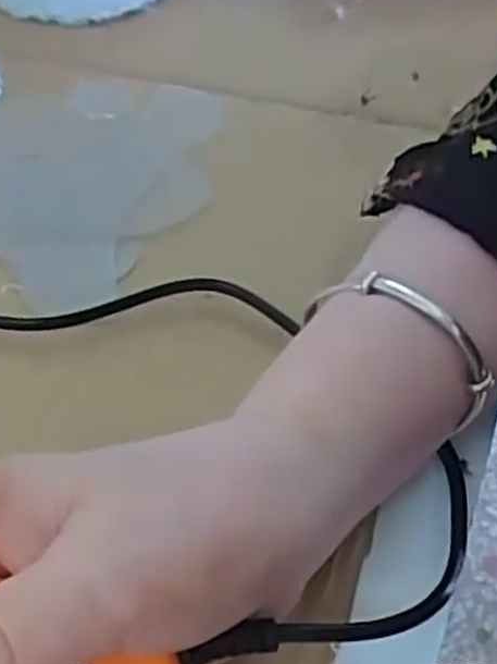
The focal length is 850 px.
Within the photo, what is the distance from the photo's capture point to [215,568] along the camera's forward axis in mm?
174

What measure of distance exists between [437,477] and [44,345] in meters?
0.150

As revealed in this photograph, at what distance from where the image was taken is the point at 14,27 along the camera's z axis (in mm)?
500

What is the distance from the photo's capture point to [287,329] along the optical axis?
0.322m

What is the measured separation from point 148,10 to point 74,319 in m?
0.254

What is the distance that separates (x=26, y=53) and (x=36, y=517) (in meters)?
0.356

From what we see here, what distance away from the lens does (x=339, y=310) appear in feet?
0.817

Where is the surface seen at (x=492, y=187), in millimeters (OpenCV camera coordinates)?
(73, -42, 270)

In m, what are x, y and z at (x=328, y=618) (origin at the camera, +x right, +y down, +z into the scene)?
(0.024, 0.086, 0.247)

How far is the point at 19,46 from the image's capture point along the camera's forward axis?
1.585 ft

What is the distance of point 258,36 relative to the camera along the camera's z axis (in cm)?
52.0

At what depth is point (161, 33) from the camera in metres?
0.507

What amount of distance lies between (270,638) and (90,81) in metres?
0.330

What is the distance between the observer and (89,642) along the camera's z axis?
162 mm

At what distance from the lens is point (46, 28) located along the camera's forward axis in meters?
0.493

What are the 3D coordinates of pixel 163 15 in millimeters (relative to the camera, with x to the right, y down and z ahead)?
(-49, -176, 512)
